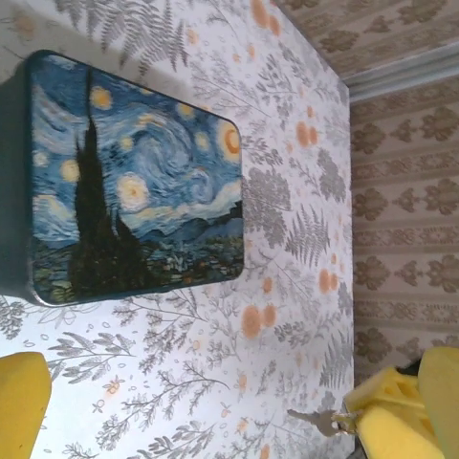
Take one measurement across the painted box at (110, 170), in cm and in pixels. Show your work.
Actual size: about 12.6 cm
Endpoints: (110, 75), (110, 297)
Size in the image = 297 - 75 = 222 px
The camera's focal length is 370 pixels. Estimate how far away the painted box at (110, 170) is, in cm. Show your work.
Distance from the camera = focal length * actual size / size in the image = 370 * 12.6 / 222 = 21.0 cm
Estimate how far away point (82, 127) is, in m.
0.196
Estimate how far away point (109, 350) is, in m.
0.287
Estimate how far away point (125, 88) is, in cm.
22.0
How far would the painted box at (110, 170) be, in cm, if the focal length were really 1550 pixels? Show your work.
Distance from the camera = focal length * actual size / size in the image = 1550 * 12.6 / 222 = 88.0 cm
